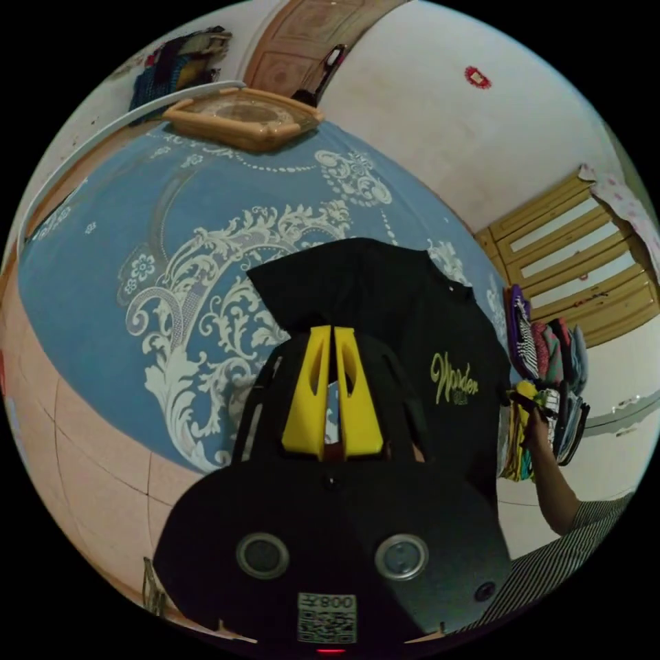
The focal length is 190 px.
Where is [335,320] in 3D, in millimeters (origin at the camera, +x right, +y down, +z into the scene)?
(7, -26, 305)

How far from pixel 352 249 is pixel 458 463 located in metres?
0.565

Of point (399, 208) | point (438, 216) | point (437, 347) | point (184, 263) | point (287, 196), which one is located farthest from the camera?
point (438, 216)

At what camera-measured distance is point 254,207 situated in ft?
0.951

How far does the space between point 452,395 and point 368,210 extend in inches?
19.56

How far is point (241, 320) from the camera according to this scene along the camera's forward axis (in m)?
0.241

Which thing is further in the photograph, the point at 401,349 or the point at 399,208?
the point at 399,208

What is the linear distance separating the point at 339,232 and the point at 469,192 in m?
2.556

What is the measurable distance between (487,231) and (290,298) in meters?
3.121

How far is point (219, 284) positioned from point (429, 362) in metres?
0.411

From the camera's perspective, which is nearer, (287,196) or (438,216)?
(287,196)

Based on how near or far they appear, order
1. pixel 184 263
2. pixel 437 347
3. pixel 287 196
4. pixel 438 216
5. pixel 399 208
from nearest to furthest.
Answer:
pixel 184 263 → pixel 287 196 → pixel 437 347 → pixel 399 208 → pixel 438 216

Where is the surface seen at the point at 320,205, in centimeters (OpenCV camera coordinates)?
(-2.3, -27.9, 35.9)

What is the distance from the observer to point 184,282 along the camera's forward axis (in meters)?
0.215

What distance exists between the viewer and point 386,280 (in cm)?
36.9

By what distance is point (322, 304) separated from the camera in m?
0.302

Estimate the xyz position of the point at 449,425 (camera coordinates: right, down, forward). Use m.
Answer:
(0.271, 0.203, 0.369)

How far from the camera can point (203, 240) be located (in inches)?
9.37

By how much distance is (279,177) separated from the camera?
33.1 cm

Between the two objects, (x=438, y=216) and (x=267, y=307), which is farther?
(x=438, y=216)

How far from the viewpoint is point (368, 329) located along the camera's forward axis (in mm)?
325

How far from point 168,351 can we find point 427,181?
2647mm

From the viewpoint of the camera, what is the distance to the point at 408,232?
47.7 cm
